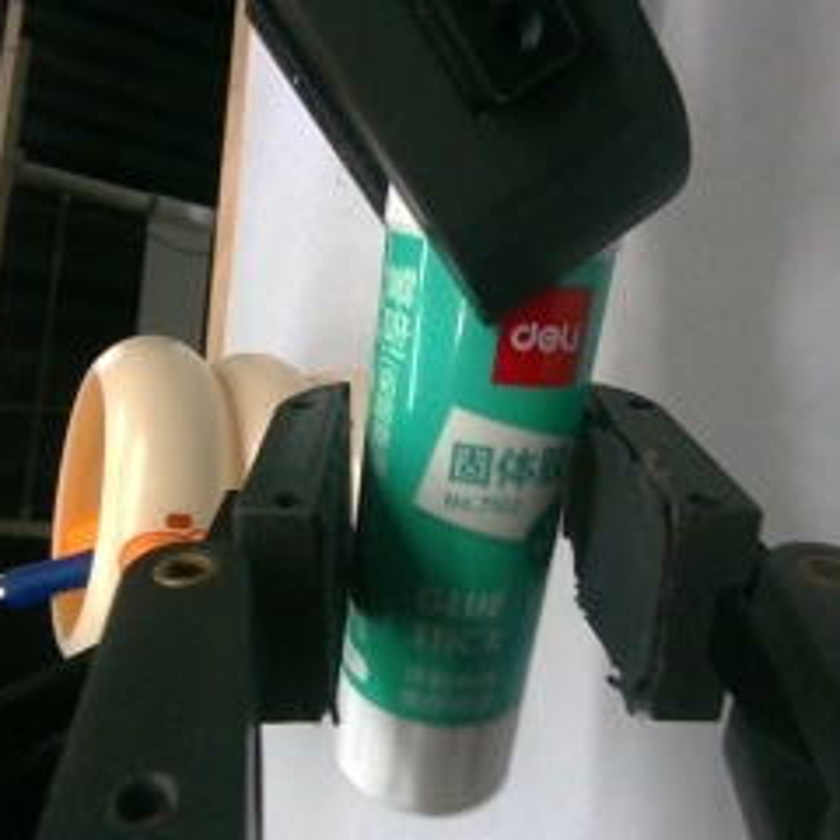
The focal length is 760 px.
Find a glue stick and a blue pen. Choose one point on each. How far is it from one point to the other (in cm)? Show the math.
Glue stick: pixel (477, 383), depth ≈ 7.0 cm
Blue pen: pixel (33, 582), depth ≈ 23.5 cm
Gap in the image plane ≈ 13.1 cm
Depth gap = 23.5 - 7.0 = 16.5 cm
Total distance = sqrt(gap in the image plane^2 + depth gap^2) = sqrt(13.1^2 + 16.5^2) = 21.1 cm
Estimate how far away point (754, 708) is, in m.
0.066
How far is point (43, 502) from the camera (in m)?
1.638
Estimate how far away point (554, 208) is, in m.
0.067
